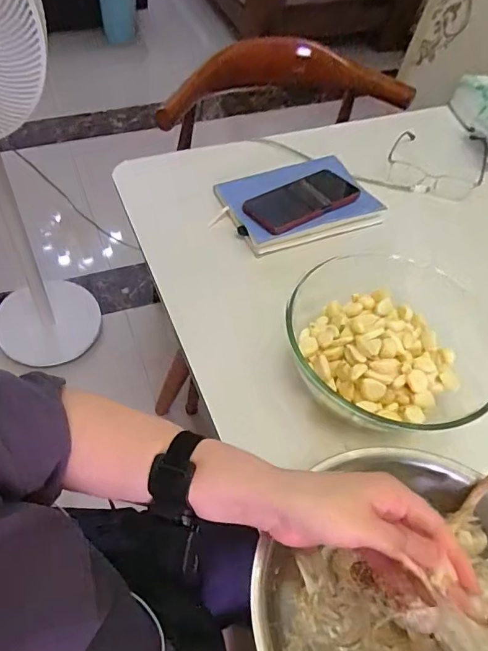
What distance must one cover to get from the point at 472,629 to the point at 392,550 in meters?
0.069

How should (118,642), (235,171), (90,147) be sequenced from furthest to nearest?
1. (90,147)
2. (235,171)
3. (118,642)

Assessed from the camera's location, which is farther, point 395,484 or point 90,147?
point 90,147

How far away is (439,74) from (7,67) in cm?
86.4

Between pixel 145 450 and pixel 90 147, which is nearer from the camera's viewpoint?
pixel 145 450

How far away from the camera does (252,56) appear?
105.0 cm

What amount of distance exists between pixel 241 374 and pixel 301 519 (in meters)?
0.321

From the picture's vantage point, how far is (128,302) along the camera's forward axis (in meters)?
1.434

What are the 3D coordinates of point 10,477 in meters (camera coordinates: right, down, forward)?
(-0.163, 0.107, 0.281)

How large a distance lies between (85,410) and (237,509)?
0.528 feet

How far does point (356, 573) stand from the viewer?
39.1 centimetres

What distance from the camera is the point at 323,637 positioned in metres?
0.358

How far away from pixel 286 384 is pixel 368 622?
258 mm

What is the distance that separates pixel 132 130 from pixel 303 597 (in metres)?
1.995

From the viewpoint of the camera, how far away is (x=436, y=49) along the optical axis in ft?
3.593

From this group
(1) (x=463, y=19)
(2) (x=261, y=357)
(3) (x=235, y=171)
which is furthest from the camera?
(1) (x=463, y=19)

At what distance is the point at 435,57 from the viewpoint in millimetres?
1105

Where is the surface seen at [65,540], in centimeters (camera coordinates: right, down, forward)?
(-13.7, 16.6, 30.9)

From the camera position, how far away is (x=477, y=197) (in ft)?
2.535

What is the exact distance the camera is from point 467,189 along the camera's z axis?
770mm

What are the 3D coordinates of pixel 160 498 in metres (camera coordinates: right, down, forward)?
(-0.070, 0.143, 0.344)

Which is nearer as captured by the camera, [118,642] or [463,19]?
[118,642]

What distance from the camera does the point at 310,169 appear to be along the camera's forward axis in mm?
749
